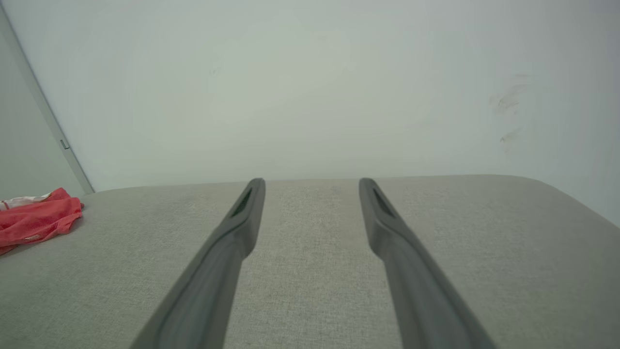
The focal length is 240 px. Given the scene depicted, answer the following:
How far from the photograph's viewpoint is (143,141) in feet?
2.533

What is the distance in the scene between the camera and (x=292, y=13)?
0.552 m

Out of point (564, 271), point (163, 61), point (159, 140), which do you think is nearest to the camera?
point (564, 271)

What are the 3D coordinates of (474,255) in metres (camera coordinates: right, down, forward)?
(0.195, 0.097, 0.271)

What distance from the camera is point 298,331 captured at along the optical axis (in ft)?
0.707

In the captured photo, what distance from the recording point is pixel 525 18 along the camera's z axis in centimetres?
47.5

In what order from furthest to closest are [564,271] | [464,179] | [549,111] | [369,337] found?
1. [549,111]
2. [464,179]
3. [564,271]
4. [369,337]

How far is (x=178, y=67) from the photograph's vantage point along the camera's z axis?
2.136 ft

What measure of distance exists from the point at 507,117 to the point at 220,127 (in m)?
0.764

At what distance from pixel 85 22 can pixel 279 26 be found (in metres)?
0.586

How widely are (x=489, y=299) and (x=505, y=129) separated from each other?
52.4 cm

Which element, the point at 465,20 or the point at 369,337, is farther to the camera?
the point at 465,20

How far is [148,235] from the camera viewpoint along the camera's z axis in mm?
372

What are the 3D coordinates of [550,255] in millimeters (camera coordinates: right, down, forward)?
(283, 97, 260)

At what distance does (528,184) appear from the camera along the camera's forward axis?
1.377ft

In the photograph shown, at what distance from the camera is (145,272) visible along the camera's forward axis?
0.301m

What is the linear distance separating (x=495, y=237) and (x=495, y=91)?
422 millimetres

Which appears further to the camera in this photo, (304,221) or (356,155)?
(356,155)

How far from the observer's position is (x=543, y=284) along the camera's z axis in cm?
22.9

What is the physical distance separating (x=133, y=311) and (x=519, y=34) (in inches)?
32.83

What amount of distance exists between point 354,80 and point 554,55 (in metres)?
0.445

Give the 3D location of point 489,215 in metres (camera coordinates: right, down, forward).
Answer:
(0.263, 0.063, 0.334)

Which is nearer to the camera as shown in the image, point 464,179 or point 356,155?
point 464,179
